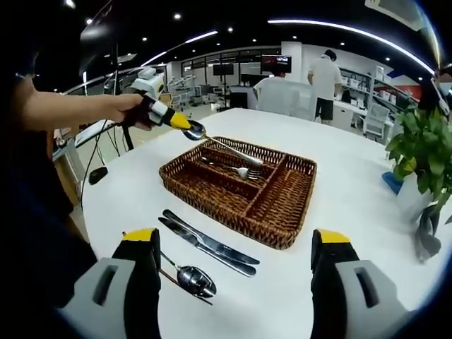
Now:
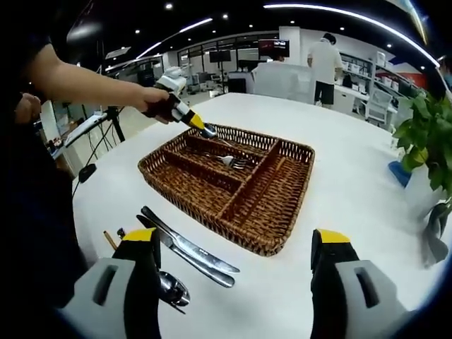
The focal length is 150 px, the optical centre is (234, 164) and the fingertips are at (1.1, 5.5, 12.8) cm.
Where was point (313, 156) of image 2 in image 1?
[315, 168]
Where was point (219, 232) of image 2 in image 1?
[240, 230]
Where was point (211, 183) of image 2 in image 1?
[229, 190]
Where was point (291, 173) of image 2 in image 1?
[296, 183]
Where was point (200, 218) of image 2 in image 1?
[223, 219]
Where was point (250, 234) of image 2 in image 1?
[271, 228]
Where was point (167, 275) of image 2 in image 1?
[193, 270]
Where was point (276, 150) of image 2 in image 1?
[284, 164]
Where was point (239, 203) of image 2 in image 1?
[256, 207]
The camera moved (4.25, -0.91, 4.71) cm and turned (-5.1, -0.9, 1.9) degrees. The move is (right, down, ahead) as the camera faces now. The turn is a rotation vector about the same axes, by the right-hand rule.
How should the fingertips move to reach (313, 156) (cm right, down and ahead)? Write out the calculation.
Match in image 1: (315, 168)
Lens distortion: small
With the camera's turn undone = (315, 168) rotated by (5.1, 0.9, -1.9) degrees = (318, 152)
Disparity in x = 318 - 313 = 5 px, too small to triangulate
Estimated depth: about 28.7 cm
Right of the camera: about 16.8 cm
Down from the camera: about -1.7 cm
From the fingertips = (right, down, depth) - fingertips = (16.8, -1.7, 28.7) - (1.1, 5.5, 12.8) = (15.7, -7.2, 15.9) cm
Would closing now pinch that exact spot? no
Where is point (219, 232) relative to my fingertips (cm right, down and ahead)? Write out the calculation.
Match in image 1: (240, 230)
Lens distortion: too large to triangulate
Estimated depth: about 21.7 cm
Right of the camera: about -2.3 cm
Down from the camera: about 10.6 cm
From the fingertips = (right, down, depth) - fingertips = (-2.3, 10.6, 21.7) - (1.1, 5.5, 12.8) = (-3.4, 5.1, 8.9) cm
Would closing now pinch that exact spot? no
